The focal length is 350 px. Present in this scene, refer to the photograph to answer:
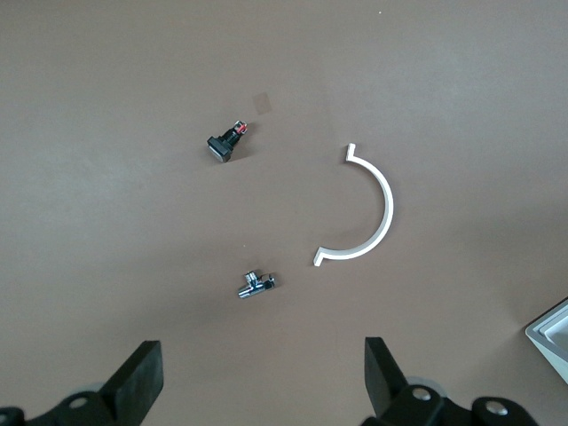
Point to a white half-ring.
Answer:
[389,207]

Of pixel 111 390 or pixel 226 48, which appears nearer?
pixel 111 390

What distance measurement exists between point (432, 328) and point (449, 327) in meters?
0.027

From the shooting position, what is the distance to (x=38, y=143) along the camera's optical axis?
550 millimetres

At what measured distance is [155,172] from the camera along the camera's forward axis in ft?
1.797

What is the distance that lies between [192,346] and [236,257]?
17.7 centimetres

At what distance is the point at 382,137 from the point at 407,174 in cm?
6.9

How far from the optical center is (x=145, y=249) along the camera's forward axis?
56.7 cm

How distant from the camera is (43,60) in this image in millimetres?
531

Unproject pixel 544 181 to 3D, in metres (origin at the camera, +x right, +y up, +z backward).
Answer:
(0.394, 0.054, -0.521)

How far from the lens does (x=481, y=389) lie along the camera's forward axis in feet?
1.884

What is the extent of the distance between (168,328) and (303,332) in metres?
0.230

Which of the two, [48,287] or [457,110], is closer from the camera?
[457,110]

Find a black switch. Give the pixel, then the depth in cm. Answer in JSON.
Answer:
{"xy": [224, 144], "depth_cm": 50.1}

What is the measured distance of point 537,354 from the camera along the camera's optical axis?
0.561 meters

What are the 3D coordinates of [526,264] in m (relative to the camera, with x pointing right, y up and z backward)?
(0.381, -0.076, -0.541)

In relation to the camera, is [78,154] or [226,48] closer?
[226,48]

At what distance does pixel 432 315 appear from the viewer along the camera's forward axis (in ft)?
1.837

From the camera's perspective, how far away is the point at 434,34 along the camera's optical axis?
500 mm
